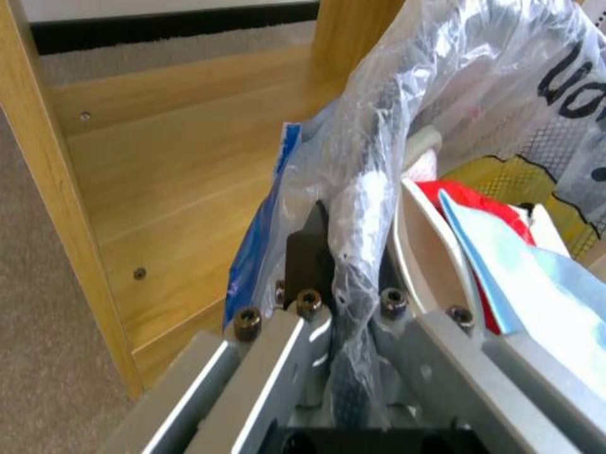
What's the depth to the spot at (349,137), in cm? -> Around 12.0 cm.
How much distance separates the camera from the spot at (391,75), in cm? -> Around 11.9 cm.
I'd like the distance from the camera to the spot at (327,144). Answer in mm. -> Around 135 mm.
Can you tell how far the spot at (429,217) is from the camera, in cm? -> Around 14.3 cm.
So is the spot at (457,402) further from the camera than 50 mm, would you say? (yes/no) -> Yes.
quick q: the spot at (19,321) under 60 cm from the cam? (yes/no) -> Yes.
